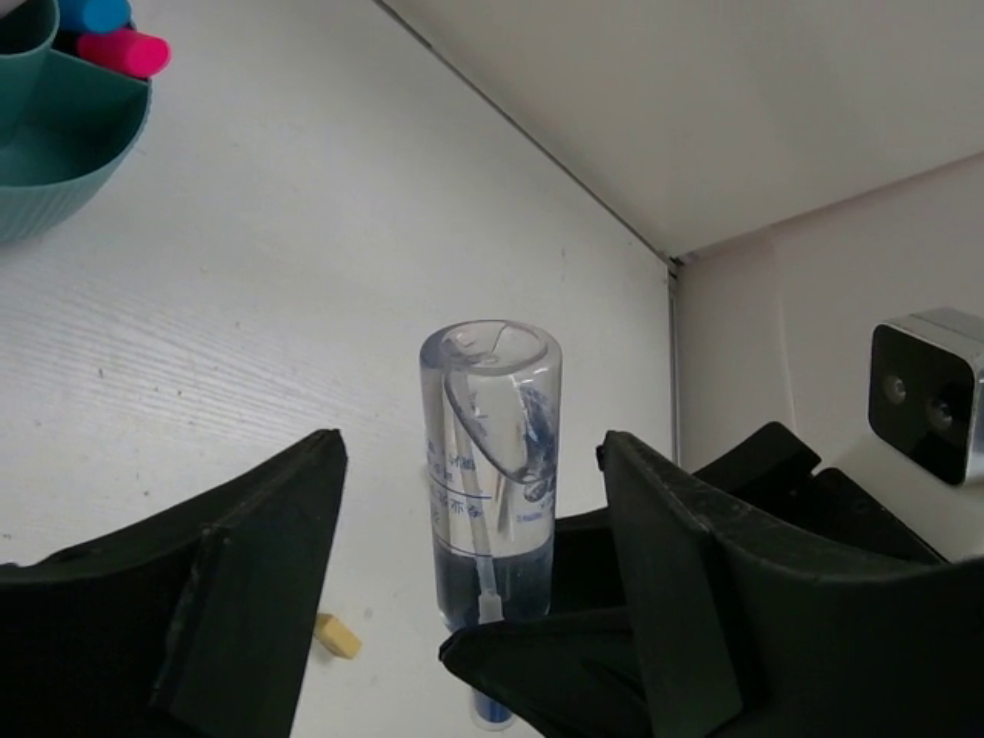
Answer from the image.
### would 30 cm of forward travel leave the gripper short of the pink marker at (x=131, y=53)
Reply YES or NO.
NO

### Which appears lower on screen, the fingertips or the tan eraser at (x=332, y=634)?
the tan eraser at (x=332, y=634)

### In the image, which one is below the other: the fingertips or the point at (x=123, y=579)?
the point at (x=123, y=579)

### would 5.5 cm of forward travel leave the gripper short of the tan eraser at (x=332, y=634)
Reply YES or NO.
NO

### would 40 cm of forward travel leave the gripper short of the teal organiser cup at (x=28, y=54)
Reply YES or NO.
NO

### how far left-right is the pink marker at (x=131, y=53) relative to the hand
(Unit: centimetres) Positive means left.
16.3

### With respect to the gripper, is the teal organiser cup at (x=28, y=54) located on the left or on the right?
left

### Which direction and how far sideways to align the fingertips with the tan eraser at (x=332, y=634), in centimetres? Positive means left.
10.1

